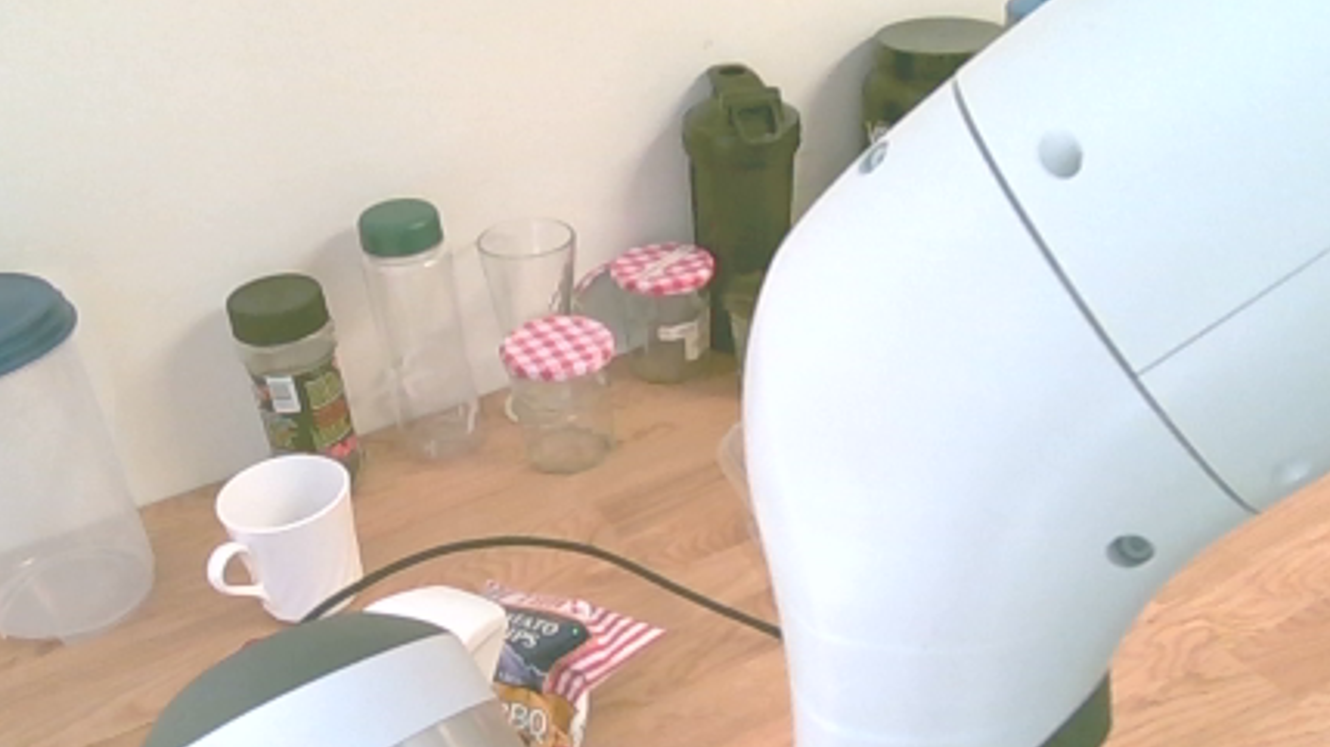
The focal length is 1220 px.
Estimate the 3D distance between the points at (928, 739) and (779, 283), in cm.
9.4
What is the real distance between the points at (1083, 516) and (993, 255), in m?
0.048
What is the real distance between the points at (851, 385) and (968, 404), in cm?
2.3
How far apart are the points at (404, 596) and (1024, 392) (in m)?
0.363
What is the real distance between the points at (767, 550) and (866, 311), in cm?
5.5
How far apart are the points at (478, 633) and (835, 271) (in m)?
0.323
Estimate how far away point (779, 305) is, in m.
0.239
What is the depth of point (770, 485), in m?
0.240
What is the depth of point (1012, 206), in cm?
21.5
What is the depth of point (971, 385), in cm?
20.9
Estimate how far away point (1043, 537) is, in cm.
21.5
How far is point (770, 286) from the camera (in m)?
0.245
